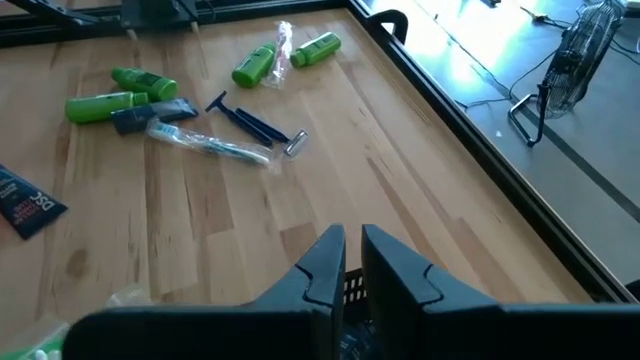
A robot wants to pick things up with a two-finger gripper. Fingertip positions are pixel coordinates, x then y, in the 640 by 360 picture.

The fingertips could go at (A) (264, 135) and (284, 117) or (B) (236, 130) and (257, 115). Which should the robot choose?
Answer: B

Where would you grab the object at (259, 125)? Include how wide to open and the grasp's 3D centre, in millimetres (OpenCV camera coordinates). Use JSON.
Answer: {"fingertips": [[236, 131], [259, 116]], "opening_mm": 42, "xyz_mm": [-107, -76, 444]}

